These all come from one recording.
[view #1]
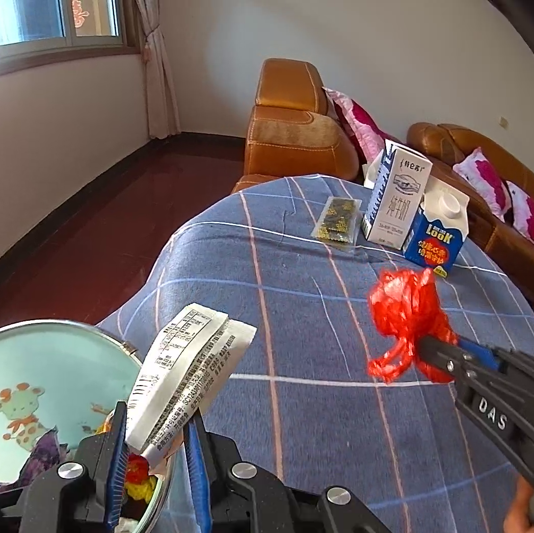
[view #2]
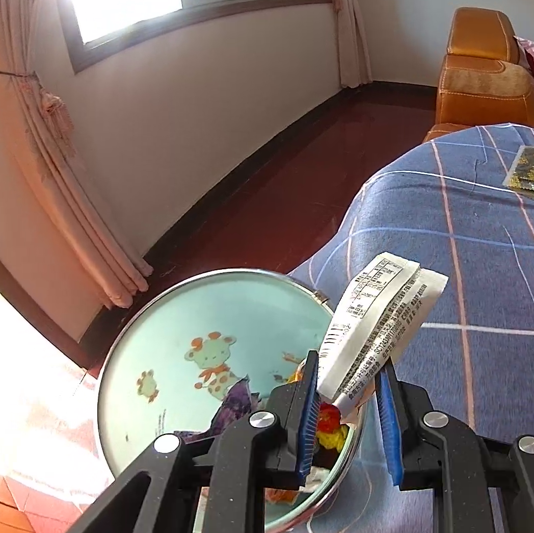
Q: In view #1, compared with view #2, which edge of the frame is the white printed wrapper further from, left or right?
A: Right
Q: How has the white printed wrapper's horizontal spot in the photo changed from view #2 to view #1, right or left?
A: Left
